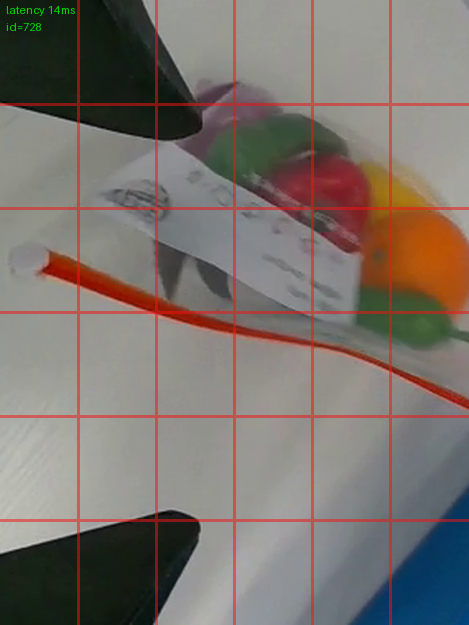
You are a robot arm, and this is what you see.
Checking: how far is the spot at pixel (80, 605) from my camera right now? About 0.102 m from the camera.
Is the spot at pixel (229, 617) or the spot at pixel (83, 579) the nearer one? The spot at pixel (83, 579) is closest.
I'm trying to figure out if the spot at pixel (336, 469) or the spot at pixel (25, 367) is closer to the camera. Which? That would be the spot at pixel (25, 367).
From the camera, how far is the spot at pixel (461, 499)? 0.568 m, roughly.
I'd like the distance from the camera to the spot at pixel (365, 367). 0.537 m, roughly.
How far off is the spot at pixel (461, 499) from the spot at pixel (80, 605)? It comes to 0.535 m.
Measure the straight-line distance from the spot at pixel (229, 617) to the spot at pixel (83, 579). The distance is about 0.417 m.
